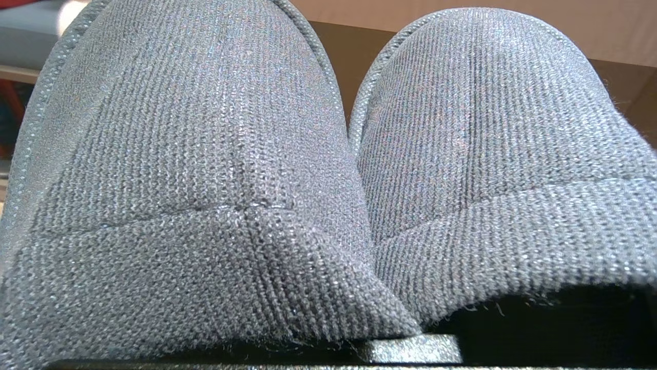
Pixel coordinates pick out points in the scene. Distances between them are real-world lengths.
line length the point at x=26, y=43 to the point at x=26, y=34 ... 22 mm.
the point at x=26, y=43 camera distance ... 664 mm.
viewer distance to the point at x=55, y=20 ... 631 mm.
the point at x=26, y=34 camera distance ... 651 mm.
